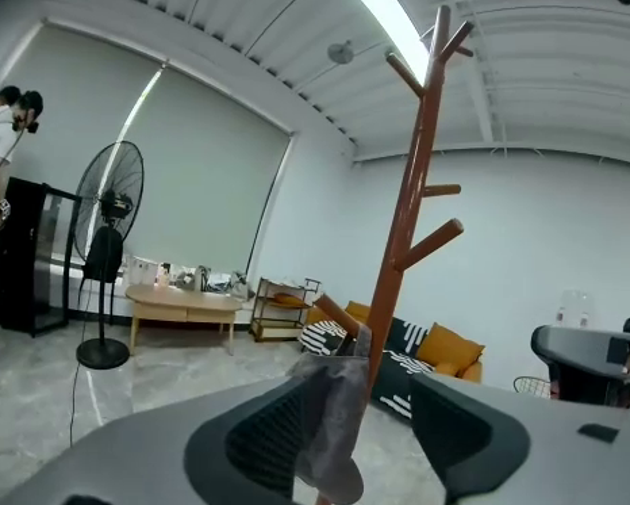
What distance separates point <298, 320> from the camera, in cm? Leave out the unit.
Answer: 271.7
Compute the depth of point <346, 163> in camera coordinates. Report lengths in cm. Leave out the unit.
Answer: 299.8
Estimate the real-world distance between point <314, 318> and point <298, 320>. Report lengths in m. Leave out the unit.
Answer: 0.643
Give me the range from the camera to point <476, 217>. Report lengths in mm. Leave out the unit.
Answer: 1620
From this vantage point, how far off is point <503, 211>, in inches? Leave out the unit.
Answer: 56.0
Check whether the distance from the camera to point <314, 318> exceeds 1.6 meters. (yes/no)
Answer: yes
